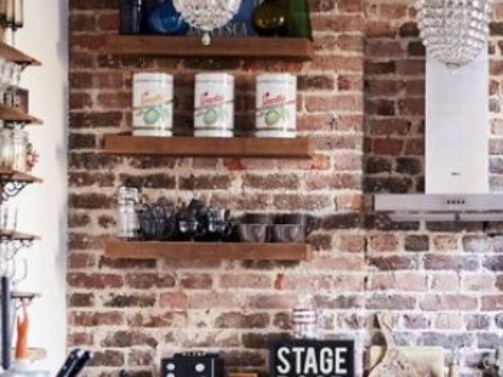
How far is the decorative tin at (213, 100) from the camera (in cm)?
604.3
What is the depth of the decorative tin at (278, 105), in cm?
603.5
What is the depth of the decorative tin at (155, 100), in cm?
604.7
